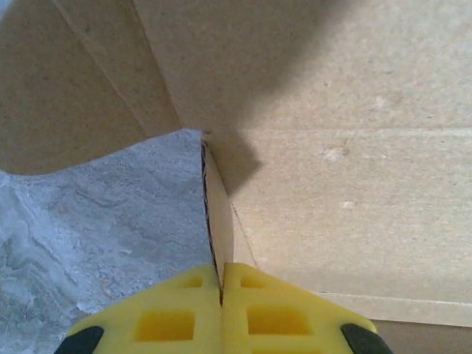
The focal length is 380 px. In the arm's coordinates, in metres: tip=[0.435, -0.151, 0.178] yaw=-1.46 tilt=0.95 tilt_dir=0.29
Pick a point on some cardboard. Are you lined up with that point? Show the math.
Cardboard: at (337, 51)
Where the gripper would land, going straight down: (280, 318)
Gap right in the picture ≈ 0.030 m
Gap up in the picture ≈ 0.027 m
Picture right, in the arm's axes = (cos(yaw), sin(yaw)) = (cos(-1.46), sin(-1.46)) = (0.111, -0.994)
Picture up, in the arm's axes = (-sin(yaw), cos(yaw)) = (0.994, 0.111)
Move = gap right × picture right + gap up × picture up = 0.030 × (0.111, -0.994) + 0.027 × (0.994, 0.111) = (0.030, -0.027) m
Goal = tip + move = (0.435, -0.151) + (0.030, -0.027) = (0.465, -0.178) m
Length of the move = √(0.030² + (-0.027)²) = 0.040 m
Lined up (within 0.02 m)? 0.040 ≥ 0.02, so no
